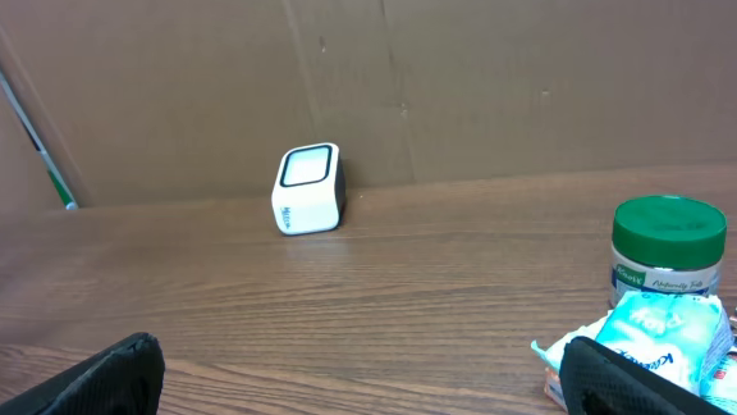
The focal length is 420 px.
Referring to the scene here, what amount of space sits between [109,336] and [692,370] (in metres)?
0.51

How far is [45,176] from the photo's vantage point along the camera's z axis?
975 millimetres

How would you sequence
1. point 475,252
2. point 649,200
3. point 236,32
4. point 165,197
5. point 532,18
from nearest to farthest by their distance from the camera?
point 649,200 → point 475,252 → point 532,18 → point 236,32 → point 165,197

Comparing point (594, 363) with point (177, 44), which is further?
point (177, 44)

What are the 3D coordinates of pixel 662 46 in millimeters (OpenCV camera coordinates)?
(332, -182, 465)

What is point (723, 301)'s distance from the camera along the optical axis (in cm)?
31.8

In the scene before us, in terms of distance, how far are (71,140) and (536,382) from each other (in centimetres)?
97.7

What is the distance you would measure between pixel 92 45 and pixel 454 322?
2.544 ft

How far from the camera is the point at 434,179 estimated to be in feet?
2.08

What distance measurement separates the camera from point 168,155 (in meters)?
0.79

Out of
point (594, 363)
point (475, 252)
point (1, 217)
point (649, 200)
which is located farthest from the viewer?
point (1, 217)

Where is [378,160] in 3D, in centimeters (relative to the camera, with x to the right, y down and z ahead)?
(1.5, -7.3, 64.9)

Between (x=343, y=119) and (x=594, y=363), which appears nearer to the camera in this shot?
(x=594, y=363)

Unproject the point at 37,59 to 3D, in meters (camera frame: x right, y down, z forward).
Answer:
(-0.637, -0.285, 0.784)

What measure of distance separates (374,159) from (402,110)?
9.2 centimetres

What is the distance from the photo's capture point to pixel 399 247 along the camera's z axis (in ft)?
1.59

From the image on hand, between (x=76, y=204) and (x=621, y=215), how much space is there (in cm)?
109.1

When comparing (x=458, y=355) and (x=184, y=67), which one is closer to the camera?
(x=458, y=355)

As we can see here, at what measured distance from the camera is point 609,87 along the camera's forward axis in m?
0.50

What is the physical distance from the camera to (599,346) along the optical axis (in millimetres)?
84

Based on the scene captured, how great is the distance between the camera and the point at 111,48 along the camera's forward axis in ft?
2.34

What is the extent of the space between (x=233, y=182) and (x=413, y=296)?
1.597 ft

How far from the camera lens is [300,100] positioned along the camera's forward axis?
0.64m
